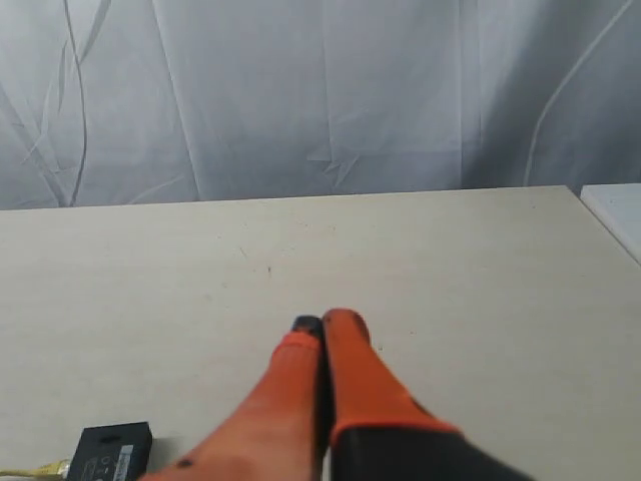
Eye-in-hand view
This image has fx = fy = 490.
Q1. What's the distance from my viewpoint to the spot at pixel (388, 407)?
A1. Roughly 2.9in.

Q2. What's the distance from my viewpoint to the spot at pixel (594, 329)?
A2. Roughly 19.8in.

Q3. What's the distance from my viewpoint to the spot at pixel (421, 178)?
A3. Roughly 32.4in.

